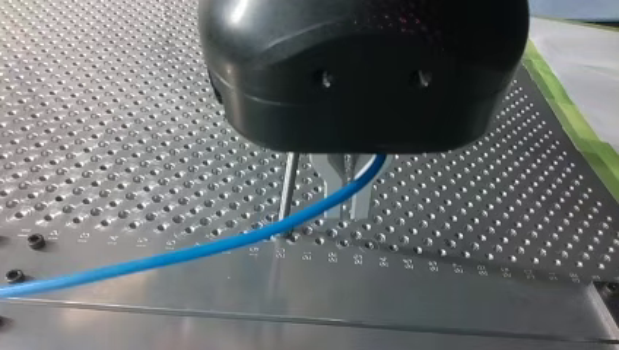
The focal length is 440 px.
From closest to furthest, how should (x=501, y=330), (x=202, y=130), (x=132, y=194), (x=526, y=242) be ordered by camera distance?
(x=501, y=330) → (x=132, y=194) → (x=526, y=242) → (x=202, y=130)

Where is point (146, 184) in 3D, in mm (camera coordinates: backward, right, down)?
(-364, -137, -4)

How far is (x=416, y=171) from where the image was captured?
0.435m

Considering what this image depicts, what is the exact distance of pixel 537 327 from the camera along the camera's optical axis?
0.319 metres

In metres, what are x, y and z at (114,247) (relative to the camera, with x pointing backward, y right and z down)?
(-0.314, -0.141, 0.041)

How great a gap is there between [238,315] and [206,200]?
0.109m

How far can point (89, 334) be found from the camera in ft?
0.870

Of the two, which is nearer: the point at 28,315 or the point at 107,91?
the point at 28,315

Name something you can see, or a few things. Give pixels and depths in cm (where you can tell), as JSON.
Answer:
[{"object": "cable", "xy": [181, 253]}, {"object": "thin metal rod", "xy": [289, 191], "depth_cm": 32.0}]

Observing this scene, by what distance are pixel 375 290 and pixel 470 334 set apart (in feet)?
0.229

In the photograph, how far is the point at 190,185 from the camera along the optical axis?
1.229 feet

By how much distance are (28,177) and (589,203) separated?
1.646 ft

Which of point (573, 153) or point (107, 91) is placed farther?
point (573, 153)

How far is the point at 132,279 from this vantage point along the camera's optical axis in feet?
0.976

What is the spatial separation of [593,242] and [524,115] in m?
0.206

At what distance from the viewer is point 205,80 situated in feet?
1.626

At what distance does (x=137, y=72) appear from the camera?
0.485 meters

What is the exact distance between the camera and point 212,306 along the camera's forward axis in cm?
29.1
